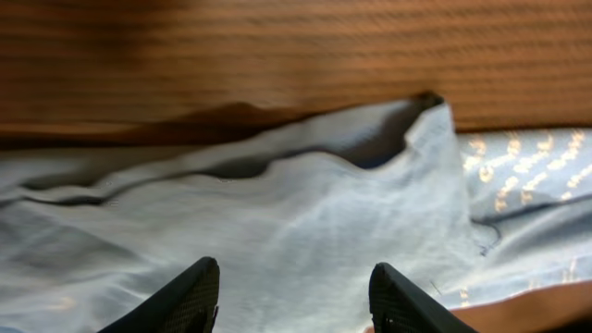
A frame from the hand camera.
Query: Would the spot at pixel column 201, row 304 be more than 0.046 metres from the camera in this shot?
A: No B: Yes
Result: B
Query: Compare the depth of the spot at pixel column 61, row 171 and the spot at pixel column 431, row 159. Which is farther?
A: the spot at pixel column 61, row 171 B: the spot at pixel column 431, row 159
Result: B
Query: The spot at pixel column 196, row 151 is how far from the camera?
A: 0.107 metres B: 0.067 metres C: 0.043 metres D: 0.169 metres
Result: A
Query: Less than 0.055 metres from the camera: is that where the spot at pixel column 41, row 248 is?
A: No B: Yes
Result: A
